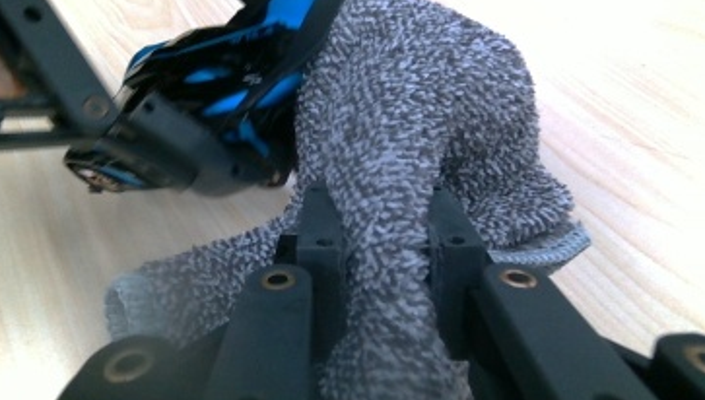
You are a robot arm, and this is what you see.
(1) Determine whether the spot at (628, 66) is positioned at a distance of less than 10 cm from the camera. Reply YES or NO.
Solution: NO
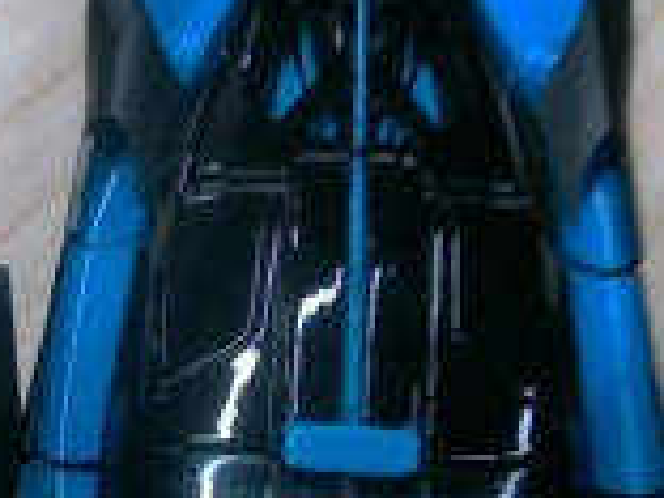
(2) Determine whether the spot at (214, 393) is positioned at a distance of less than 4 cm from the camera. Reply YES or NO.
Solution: NO
